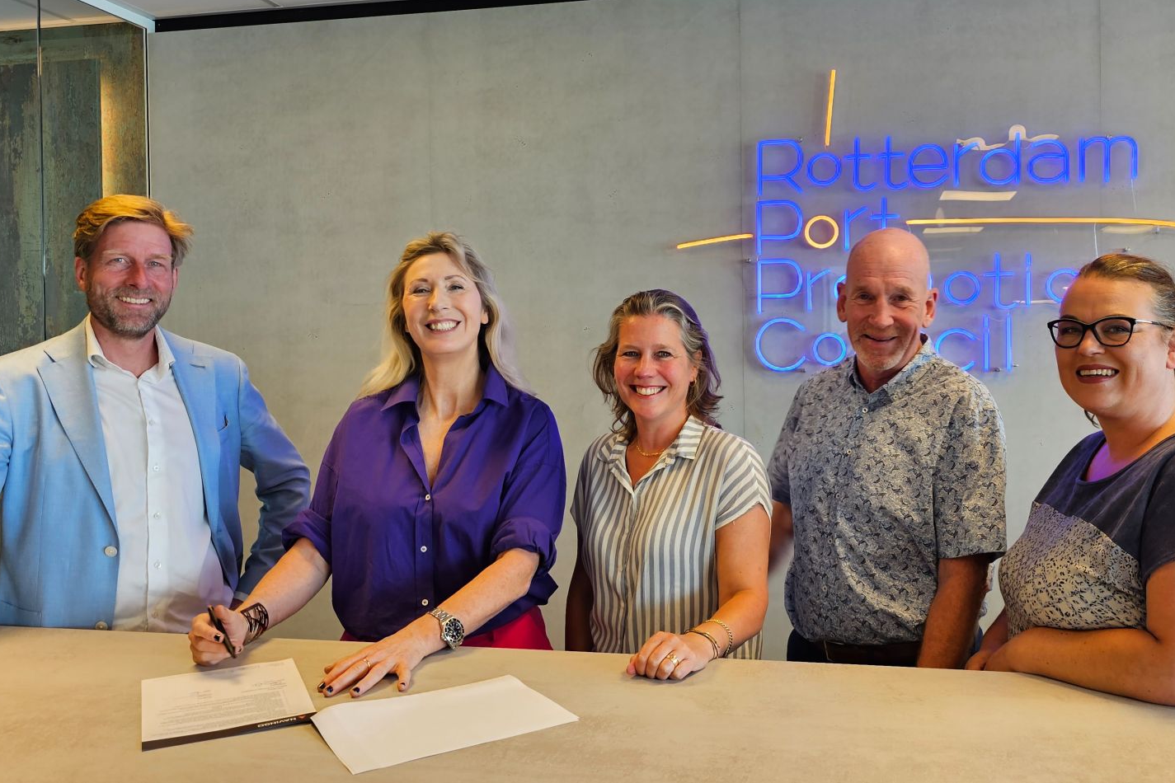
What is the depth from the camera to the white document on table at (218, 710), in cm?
160.7
